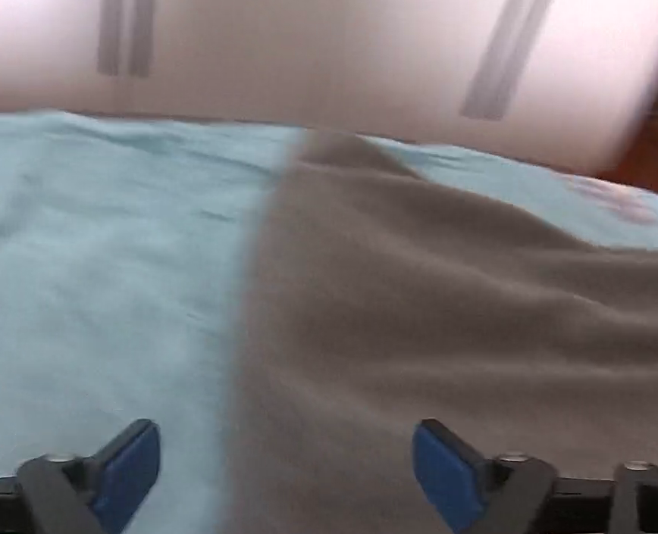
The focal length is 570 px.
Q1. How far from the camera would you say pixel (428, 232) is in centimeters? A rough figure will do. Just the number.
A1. 26

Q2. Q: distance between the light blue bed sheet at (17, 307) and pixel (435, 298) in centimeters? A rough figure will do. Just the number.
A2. 19

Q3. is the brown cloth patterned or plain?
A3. It's plain, with soft folds running across it.

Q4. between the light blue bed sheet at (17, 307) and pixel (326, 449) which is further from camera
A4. light blue bed sheet at (17, 307)

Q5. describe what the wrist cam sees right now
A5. The camera looks across a light blue sheet with a brown cloth spread over its right side. Pale panels with grey vertical strips stand behind it. Two dark gripper fingers with blue pads show at the bottom, and the image is a bit blurry.

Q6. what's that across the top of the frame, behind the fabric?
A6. It's a pale, slightly shiny panelled surface that looks like cabinet or wardrobe doors.

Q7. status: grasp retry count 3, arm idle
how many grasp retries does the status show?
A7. The status shows 3 grasp retries.

